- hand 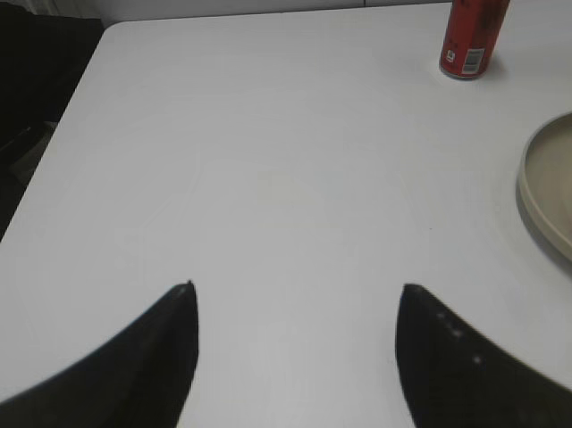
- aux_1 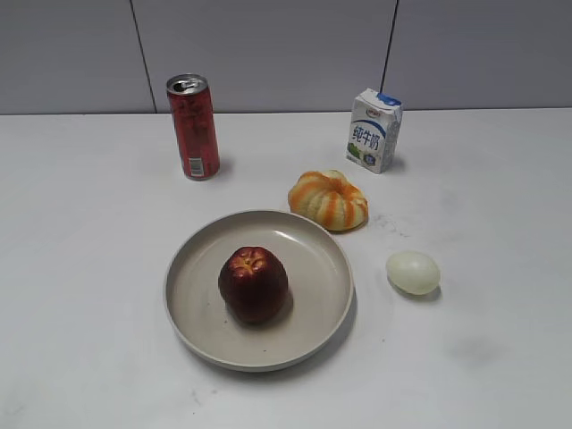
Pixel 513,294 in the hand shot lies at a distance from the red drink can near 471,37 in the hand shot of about 29.4 centimeters.
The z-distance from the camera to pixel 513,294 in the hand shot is 35.4 centimeters.
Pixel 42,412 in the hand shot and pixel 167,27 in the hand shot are 67.2 centimeters apart.
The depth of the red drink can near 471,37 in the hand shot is 49.4 centimeters.
